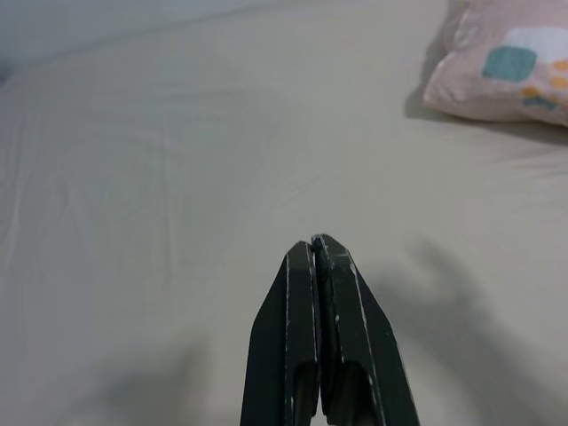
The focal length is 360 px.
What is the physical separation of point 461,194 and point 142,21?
76.2 centimetres

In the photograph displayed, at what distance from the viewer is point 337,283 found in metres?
0.080

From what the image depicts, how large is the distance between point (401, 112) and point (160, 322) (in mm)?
421

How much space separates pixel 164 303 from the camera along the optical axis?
412 millimetres

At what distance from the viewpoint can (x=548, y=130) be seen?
47.2 cm

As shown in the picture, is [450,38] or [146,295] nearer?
[146,295]

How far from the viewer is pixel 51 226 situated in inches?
20.21

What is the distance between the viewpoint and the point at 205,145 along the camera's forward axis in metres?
0.551

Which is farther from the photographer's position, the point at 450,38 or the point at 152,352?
the point at 450,38

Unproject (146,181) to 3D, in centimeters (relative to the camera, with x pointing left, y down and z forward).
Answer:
(20.4, -4.8, 52.8)

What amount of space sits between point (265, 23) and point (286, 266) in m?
0.802

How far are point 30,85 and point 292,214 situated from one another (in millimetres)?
695

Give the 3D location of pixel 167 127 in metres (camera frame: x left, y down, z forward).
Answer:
(0.199, -0.144, 0.602)

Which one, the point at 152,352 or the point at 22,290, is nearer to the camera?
the point at 152,352

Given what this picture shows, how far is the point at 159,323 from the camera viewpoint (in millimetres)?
399

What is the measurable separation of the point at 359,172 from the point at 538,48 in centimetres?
23.8

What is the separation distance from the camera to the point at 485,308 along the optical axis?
1.190 ft

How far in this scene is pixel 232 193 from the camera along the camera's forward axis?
48.6 cm

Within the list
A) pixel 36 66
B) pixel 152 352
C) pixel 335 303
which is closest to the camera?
pixel 335 303

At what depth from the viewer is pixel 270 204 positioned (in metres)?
0.466

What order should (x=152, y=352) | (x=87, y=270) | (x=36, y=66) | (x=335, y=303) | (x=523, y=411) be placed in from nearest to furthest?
(x=335, y=303)
(x=523, y=411)
(x=152, y=352)
(x=87, y=270)
(x=36, y=66)

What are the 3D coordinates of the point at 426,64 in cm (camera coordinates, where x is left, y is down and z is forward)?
(-22.0, -24.0, 58.2)

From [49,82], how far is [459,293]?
0.864m
